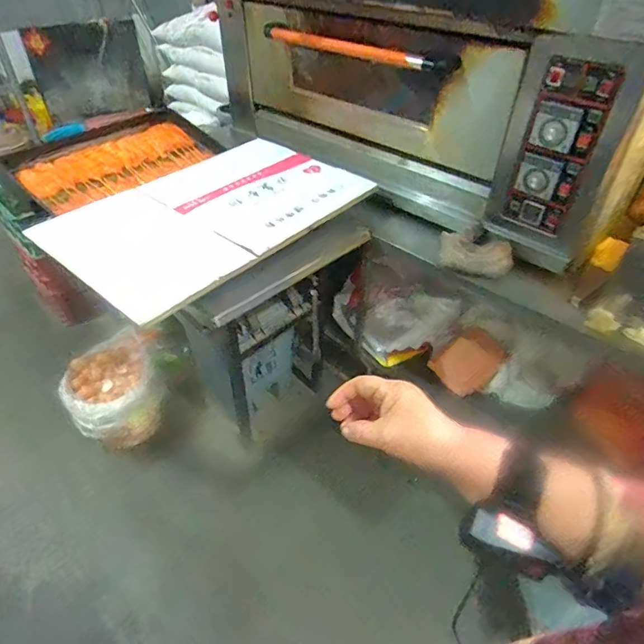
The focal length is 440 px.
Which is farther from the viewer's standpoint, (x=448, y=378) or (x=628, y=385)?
(x=448, y=378)

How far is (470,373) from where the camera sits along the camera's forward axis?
1.562 metres

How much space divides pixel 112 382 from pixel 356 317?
2.951 feet

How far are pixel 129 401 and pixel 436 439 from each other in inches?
50.14

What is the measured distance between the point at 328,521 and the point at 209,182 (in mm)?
1061

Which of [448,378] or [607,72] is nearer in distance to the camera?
[607,72]

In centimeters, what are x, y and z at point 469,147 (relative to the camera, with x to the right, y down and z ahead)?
(38.4, -45.5, 115.6)

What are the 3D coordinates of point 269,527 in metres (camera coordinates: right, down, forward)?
(-0.157, 0.609, 1.314)

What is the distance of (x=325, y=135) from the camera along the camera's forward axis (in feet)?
4.913

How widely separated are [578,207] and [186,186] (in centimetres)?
106.3

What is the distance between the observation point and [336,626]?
1.176 metres

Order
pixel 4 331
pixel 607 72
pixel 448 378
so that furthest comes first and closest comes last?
pixel 4 331 > pixel 448 378 > pixel 607 72

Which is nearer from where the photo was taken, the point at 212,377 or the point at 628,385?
the point at 628,385

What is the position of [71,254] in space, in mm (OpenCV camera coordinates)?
(-570, -155, 1010)

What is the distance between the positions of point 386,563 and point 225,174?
1.215m

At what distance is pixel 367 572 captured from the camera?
1.227 metres

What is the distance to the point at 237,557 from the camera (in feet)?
4.178

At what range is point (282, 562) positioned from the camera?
49.96 inches

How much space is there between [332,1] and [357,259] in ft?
2.684

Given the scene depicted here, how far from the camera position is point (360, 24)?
120.1cm

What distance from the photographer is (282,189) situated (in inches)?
50.33

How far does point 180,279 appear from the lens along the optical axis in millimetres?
984

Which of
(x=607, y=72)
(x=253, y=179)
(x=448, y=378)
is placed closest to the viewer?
(x=607, y=72)
